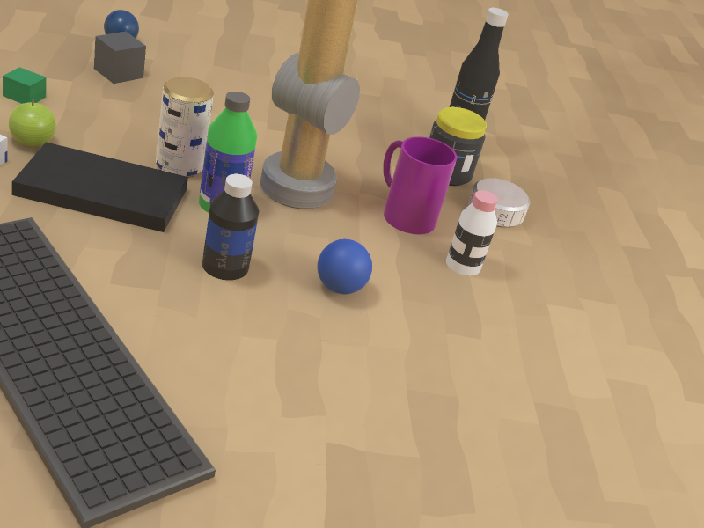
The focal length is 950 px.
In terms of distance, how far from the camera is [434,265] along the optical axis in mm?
1245

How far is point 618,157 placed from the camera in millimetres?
1622

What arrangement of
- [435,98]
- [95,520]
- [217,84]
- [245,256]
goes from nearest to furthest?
[95,520]
[245,256]
[217,84]
[435,98]

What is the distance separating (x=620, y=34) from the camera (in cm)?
214.0

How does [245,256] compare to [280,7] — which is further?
[280,7]

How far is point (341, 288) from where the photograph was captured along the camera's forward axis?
1.12m

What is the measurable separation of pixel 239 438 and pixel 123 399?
4.69 inches

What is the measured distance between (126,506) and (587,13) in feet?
5.79

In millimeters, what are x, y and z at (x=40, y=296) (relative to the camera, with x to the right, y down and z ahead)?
(-334, 34, 1014)

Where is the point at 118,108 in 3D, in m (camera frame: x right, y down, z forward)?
(-0.347, -0.231, 1.405)

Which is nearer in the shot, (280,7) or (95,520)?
(95,520)

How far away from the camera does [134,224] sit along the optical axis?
1.18 meters

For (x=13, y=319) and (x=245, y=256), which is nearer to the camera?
(x=13, y=319)

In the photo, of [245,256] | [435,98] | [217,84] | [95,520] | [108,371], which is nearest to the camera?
[95,520]

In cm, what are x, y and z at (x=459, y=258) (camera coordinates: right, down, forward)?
(14.0, -0.7, 123.0)

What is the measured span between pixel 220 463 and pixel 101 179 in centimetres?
46.7

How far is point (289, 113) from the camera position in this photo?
124.3 centimetres

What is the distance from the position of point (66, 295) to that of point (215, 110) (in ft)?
1.72

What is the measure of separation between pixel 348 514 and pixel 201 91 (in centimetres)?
61.1

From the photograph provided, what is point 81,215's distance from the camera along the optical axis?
1.17 meters

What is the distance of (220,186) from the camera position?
1.21 metres

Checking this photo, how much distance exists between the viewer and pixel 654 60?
6.729 ft

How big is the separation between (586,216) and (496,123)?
0.28 m
